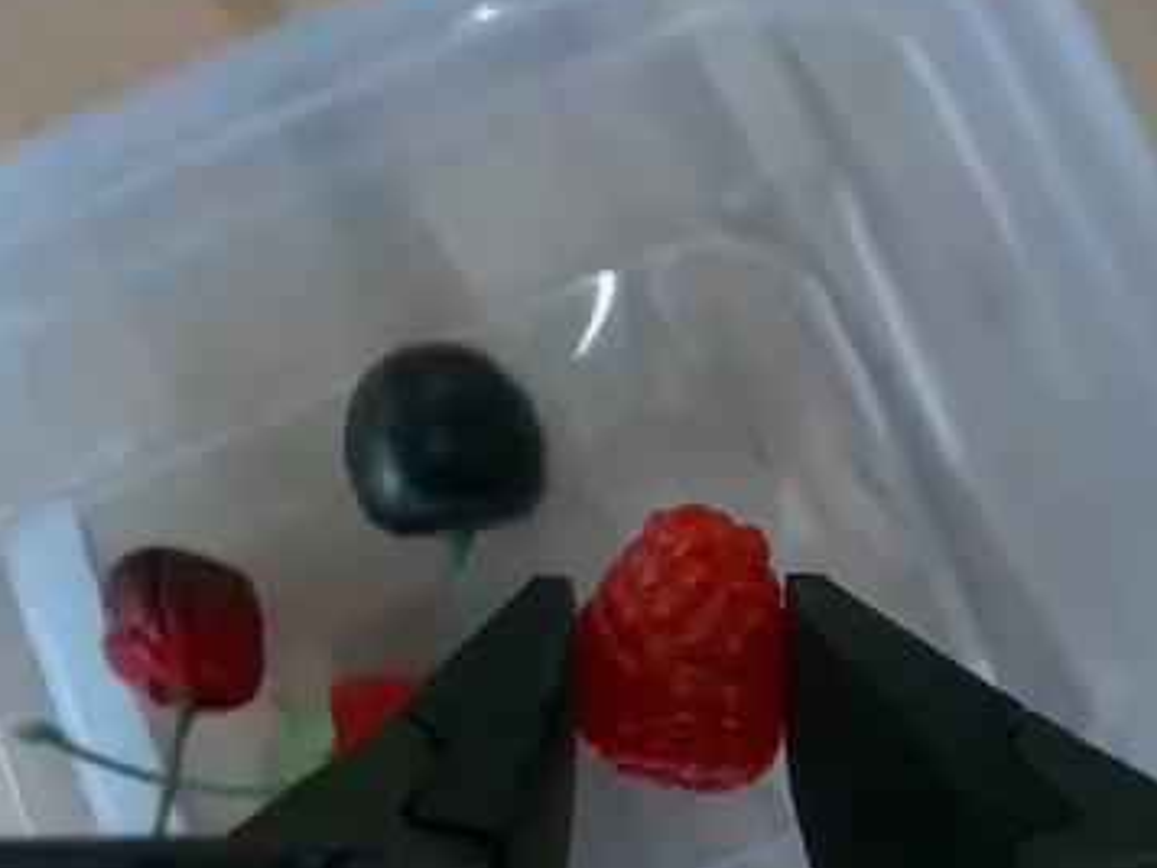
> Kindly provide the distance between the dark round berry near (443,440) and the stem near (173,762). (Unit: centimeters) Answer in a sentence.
The dark round berry near (443,440) and the stem near (173,762) are 6.1 cm apart.
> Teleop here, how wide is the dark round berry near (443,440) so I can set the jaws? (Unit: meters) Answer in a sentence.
Measured across, the dark round berry near (443,440) comes to 0.026 m.
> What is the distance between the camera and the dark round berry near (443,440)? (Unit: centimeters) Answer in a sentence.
The z-distance from the camera to the dark round berry near (443,440) is 13.3 cm.
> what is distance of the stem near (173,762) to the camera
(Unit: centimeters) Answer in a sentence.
The camera is separated from the stem near (173,762) by 14.6 cm.
